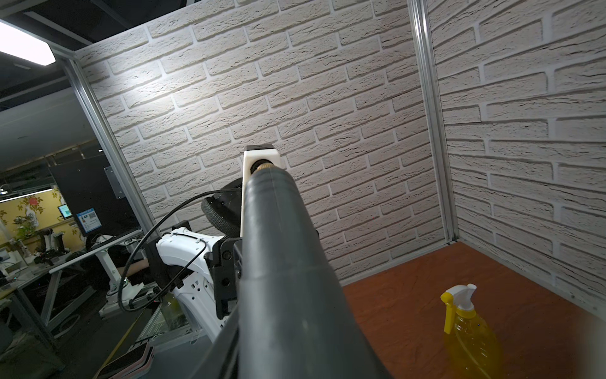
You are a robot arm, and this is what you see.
[INFO] point (465, 195) distance from lens (cm): 73.6
[INFO] the yellow spray bottle @ (469, 335) z-depth (cm): 41.6
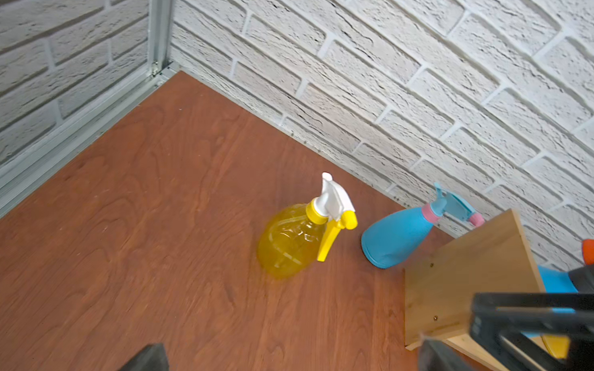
[INFO] the light-blue spray bottle @ (395, 238) distance from lens (cm): 47.6
[INFO] point (259, 9) z-depth (cm): 51.7
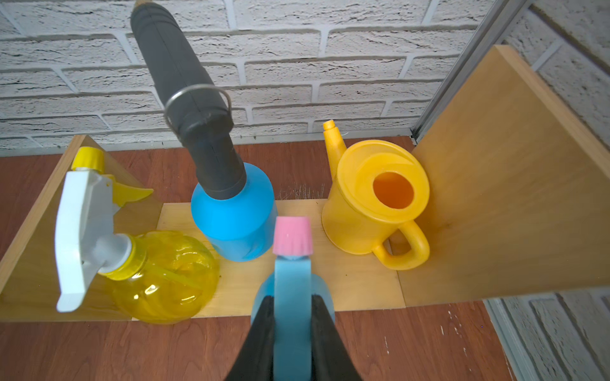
[INFO] the shelf rack @ (495, 181) distance from lens (cm): 15.1
[INFO] point (462, 196) z-depth (cm): 18.0
